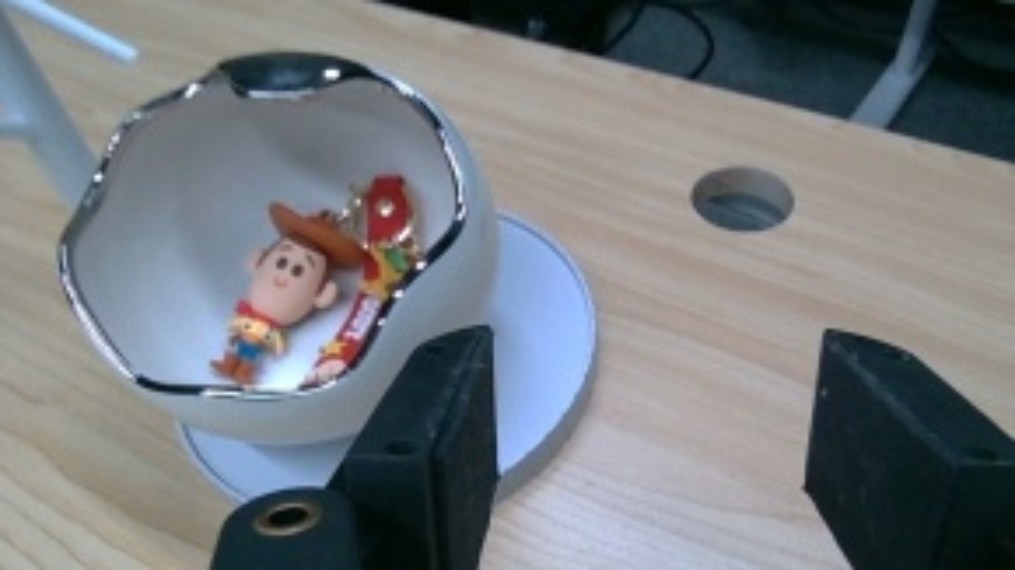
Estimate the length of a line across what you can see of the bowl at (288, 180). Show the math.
True size ≈ 12.7 cm
Opposite edges: (124, 376), (435, 105)
Size in the image = √((435 − 124)² + (376 − 105)²) = 413 px
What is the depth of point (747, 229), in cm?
37.0
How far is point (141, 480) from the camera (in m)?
0.285
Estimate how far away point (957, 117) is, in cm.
149.9
